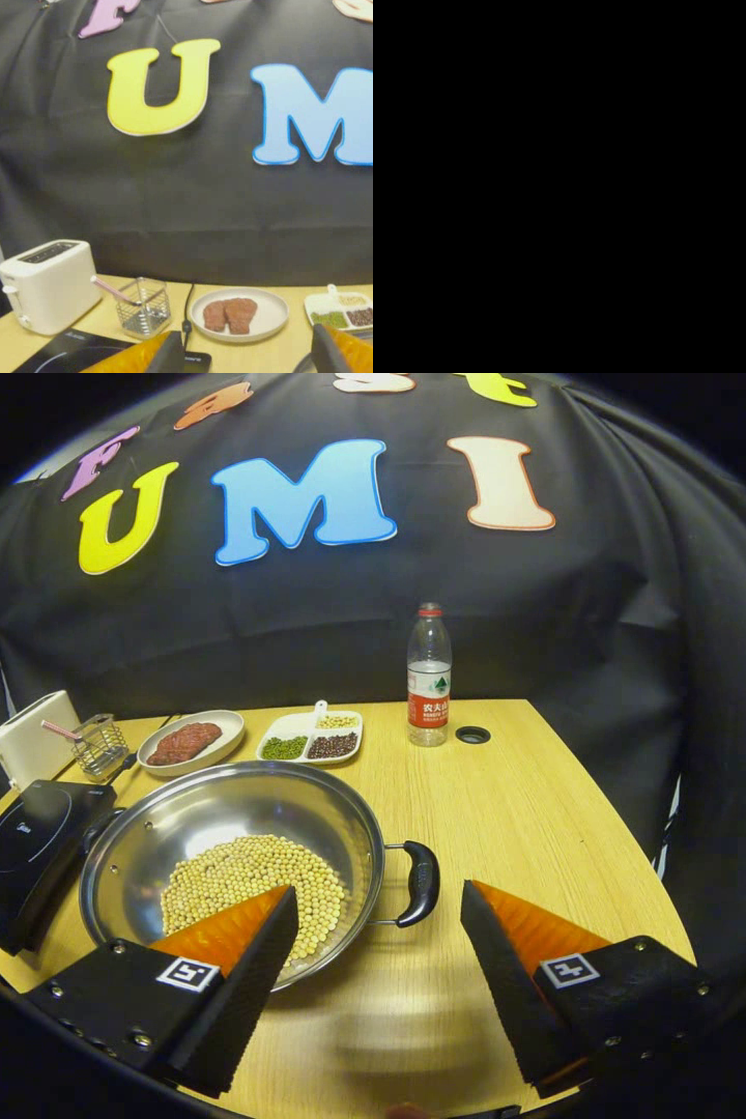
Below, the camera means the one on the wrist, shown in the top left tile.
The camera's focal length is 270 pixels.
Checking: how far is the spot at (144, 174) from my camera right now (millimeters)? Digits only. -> 746
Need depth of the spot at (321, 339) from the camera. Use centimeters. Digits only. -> 10.6
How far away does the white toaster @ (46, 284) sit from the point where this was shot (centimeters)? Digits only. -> 46.3
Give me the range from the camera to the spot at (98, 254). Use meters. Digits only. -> 0.796
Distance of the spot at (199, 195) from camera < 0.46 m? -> No.
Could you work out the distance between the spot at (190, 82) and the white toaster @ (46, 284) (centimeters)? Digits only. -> 66.3
